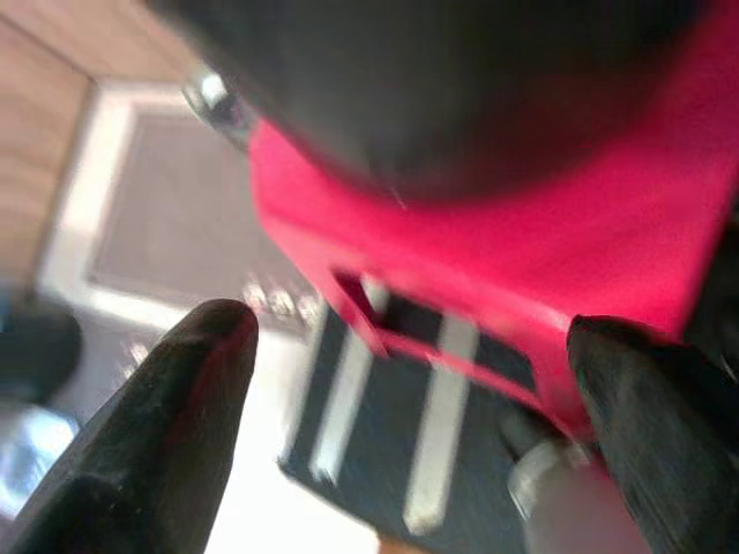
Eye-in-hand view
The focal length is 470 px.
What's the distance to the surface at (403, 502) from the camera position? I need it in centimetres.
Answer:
60.6
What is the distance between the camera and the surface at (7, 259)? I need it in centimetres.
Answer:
88.5
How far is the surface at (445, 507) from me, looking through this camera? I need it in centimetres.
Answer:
58.5
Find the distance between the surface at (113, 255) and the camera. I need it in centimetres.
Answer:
93.8
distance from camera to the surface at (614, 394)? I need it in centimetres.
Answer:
8.1
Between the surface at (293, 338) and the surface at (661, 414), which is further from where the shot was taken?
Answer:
surface at (293, 338)
